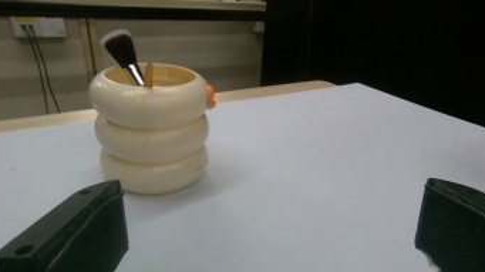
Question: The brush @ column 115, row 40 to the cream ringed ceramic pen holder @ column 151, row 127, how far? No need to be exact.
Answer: Roughly 9 cm.

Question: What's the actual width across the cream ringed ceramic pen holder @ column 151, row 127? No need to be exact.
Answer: Around 10 cm, I'd say.

